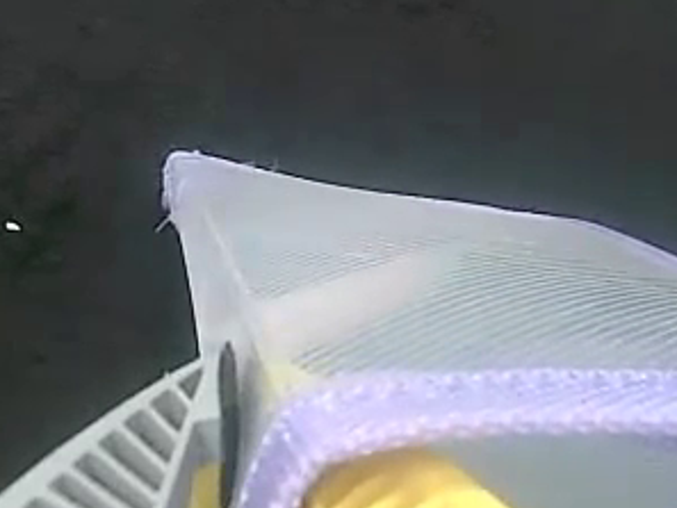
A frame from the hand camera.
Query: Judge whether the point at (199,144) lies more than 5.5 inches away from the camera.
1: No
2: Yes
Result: 2: Yes
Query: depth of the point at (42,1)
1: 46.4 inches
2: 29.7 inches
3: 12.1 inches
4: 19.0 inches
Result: 3: 12.1 inches
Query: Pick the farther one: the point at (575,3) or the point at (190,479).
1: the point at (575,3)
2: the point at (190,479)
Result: 1: the point at (575,3)
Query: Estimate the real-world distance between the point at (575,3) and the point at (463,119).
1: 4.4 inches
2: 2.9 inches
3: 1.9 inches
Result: 2: 2.9 inches
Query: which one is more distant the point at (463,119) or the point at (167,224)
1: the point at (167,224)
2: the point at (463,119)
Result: 2: the point at (463,119)
